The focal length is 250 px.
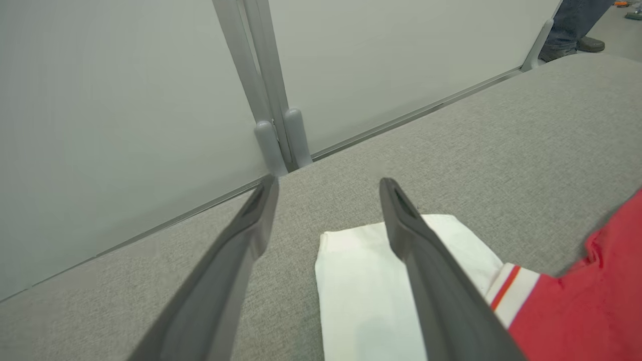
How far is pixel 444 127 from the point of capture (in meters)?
0.291

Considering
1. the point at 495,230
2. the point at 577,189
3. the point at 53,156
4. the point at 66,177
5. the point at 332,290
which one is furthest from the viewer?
the point at 66,177

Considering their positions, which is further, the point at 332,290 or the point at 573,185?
the point at 573,185

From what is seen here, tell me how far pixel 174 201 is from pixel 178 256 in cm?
36.8

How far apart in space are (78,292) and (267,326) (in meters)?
0.166

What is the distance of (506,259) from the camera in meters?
0.173

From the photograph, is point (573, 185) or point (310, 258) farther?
point (573, 185)

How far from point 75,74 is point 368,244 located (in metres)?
0.415

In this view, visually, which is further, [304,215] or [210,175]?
[210,175]

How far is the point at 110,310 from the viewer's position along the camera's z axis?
0.174 meters

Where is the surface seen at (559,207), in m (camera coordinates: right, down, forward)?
(0.202, 0.030, 0.198)

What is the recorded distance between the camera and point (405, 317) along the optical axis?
6.10 inches

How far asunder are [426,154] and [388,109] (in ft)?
1.311

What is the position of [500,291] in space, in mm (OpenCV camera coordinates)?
(119, 79, 157)

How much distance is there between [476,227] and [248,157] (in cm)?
44.0

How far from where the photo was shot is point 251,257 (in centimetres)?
7.8

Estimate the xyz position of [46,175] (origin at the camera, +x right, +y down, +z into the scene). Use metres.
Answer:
(-0.442, 0.006, 0.371)

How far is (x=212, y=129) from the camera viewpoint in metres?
0.438

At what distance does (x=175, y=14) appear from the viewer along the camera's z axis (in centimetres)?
30.6

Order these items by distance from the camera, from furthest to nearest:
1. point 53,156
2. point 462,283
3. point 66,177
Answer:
1. point 66,177
2. point 53,156
3. point 462,283

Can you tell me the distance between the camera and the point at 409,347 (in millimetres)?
144

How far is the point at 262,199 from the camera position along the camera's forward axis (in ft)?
0.300

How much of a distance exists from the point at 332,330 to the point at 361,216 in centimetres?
8.8
